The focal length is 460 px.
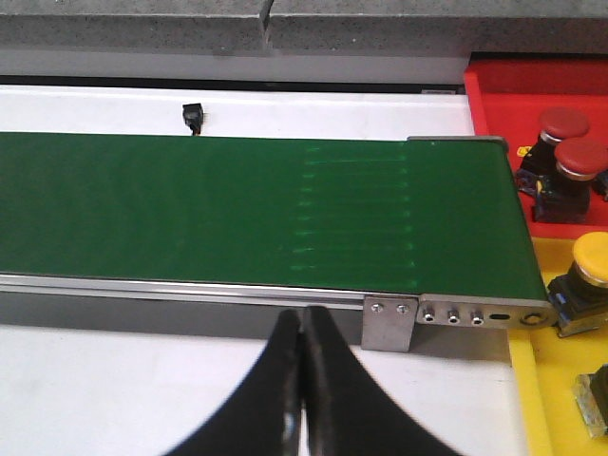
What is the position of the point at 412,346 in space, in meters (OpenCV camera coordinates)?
(0.076, 0.093, 0.337)

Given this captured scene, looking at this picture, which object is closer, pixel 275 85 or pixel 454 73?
pixel 454 73

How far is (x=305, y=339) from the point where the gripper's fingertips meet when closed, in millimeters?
23

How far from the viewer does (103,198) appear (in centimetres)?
35.6

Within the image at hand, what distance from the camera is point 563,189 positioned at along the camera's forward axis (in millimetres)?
363

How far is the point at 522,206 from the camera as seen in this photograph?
33.0 cm

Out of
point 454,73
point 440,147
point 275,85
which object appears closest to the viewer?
point 440,147

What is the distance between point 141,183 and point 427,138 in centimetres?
23.1

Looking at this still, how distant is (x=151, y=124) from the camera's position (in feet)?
1.742

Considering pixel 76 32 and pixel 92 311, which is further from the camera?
pixel 76 32

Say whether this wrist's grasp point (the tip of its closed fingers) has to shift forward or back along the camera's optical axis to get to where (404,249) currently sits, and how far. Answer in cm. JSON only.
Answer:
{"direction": "forward", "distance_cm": 19.1}

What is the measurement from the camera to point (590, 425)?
28.5cm

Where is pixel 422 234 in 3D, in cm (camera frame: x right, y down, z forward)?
(7.8, 1.1, 31.6)

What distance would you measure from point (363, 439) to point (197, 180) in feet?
1.047

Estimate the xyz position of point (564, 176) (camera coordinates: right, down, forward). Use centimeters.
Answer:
(19.3, -3.1, 35.1)

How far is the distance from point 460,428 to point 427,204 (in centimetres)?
14.8

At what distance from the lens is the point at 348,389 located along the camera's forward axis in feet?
0.253

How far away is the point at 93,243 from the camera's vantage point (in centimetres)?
32.6

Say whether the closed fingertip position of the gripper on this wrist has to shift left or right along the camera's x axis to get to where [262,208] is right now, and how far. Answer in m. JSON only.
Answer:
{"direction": "left", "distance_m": 0.033}

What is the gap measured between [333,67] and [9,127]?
0.379 metres

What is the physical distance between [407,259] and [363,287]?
3.6 centimetres

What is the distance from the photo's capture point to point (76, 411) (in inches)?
12.64

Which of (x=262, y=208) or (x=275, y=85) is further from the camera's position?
(x=275, y=85)

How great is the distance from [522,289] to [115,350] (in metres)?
0.287

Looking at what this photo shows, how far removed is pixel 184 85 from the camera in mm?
576

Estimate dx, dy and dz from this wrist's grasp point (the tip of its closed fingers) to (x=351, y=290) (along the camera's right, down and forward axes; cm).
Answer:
(2.7, 1.3, 17.2)

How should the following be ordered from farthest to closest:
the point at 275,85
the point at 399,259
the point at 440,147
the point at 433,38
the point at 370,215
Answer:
the point at 275,85 → the point at 433,38 → the point at 440,147 → the point at 370,215 → the point at 399,259
